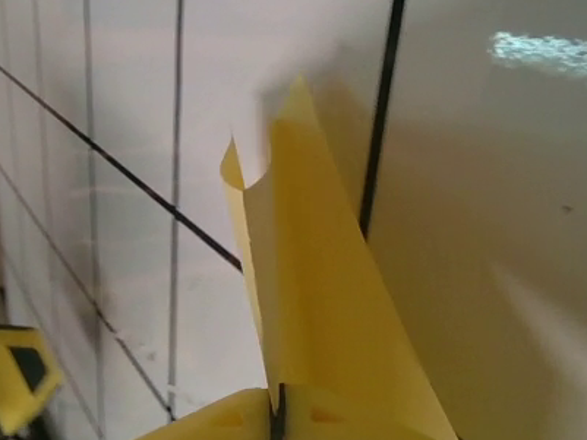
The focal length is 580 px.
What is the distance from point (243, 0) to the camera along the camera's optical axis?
16.2 centimetres

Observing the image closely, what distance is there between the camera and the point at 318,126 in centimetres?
14.5

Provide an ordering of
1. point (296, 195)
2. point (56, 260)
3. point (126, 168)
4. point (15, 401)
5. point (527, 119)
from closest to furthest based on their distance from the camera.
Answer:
point (527, 119)
point (296, 195)
point (126, 168)
point (15, 401)
point (56, 260)

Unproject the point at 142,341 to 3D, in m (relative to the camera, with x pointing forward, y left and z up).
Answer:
(0.278, 0.073, -0.059)

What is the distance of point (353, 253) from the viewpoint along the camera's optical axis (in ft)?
0.442

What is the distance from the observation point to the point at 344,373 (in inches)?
4.99

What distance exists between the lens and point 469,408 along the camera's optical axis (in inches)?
4.79

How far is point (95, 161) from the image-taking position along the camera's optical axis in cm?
29.3

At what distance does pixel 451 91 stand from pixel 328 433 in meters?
0.069

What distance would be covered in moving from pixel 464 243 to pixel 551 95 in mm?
33

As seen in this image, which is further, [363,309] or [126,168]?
[126,168]

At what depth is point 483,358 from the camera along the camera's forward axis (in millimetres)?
116

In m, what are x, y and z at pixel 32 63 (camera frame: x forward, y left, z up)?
(0.370, 0.172, 0.103)

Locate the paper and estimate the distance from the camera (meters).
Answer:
(321,277), 0.133 meters

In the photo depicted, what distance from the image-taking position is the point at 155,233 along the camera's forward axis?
24.2 centimetres

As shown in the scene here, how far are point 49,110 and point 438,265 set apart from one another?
0.305 m

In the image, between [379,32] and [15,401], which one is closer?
[379,32]
